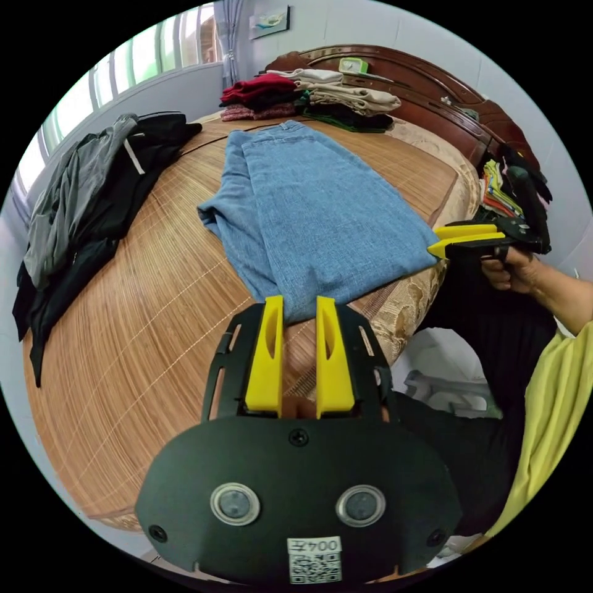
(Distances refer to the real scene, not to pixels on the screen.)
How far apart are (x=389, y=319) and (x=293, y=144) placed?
537mm

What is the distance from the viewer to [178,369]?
7.15 inches

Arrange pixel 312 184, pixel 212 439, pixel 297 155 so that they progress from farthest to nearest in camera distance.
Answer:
pixel 297 155
pixel 312 184
pixel 212 439

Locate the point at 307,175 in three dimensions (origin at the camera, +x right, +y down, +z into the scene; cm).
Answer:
(2.2, -27.0, 31.6)

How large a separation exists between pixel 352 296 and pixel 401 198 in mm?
280

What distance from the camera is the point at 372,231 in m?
0.254

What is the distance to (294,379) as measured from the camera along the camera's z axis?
184 mm

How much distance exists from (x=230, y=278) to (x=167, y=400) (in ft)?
0.619

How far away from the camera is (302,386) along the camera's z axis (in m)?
0.181

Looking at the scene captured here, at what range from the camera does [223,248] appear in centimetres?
26.0

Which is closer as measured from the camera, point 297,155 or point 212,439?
point 212,439

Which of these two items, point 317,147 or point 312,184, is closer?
point 312,184

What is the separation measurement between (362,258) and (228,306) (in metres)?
0.195

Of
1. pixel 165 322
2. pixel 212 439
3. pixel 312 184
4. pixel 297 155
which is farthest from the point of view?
pixel 297 155

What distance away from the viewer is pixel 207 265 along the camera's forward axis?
246mm

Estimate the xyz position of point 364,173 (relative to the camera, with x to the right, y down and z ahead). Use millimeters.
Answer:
(162, -309, 336)

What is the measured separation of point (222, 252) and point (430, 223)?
17.07 inches

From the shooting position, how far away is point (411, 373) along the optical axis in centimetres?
77.8

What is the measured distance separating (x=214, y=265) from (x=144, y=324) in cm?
14.6

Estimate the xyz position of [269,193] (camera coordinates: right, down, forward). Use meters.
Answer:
(-0.052, -0.199, 0.282)

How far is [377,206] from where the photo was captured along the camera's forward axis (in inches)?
11.13

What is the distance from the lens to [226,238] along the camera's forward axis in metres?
0.245

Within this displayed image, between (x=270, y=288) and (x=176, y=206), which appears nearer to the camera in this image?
(x=270, y=288)
